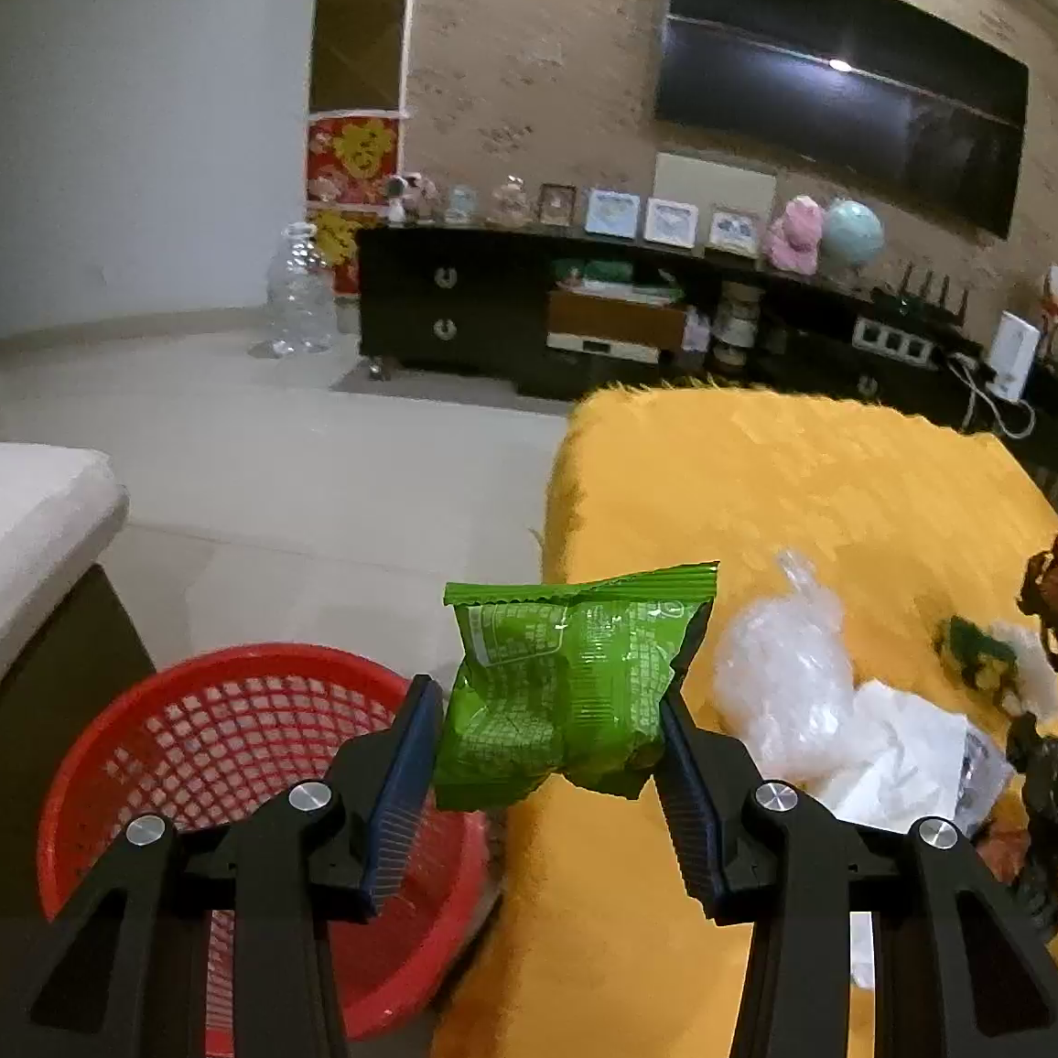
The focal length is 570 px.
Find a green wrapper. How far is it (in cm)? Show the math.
Position in the image: (565, 673)
Edge pixels: (568, 585), (584, 787)
Size in pixels = sqrt((584 - 568)^2 + (787 - 585)^2) = 203 px
Real size: about 4.3 cm
Depth = focal length * real size / size in pixels = 570 * 4.3 / 203 = 12.1 cm
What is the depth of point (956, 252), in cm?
132.6
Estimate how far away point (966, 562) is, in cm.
40.0
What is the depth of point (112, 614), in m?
0.440
